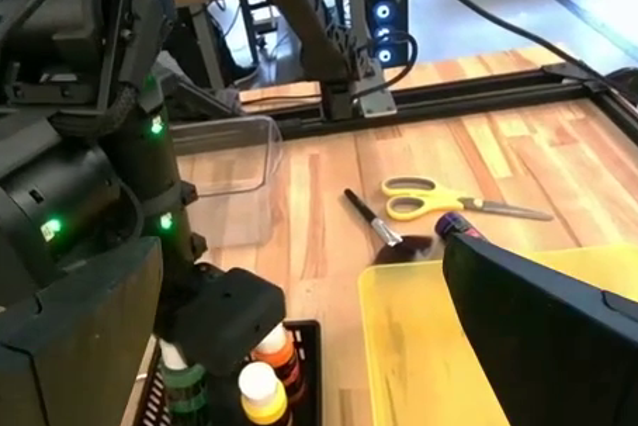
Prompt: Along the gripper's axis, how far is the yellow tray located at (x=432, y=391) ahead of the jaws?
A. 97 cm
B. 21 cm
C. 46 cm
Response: B. 21 cm

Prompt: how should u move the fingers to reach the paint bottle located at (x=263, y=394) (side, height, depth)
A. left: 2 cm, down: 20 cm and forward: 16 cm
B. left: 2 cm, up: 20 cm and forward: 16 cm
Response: A. left: 2 cm, down: 20 cm and forward: 16 cm

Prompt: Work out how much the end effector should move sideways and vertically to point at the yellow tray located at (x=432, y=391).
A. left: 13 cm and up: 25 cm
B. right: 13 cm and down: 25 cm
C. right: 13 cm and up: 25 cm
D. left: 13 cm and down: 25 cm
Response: B. right: 13 cm and down: 25 cm

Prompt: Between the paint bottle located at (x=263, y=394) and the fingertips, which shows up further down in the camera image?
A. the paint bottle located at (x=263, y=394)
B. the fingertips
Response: A. the paint bottle located at (x=263, y=394)

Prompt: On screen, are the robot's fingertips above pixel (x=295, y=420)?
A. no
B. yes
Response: B. yes

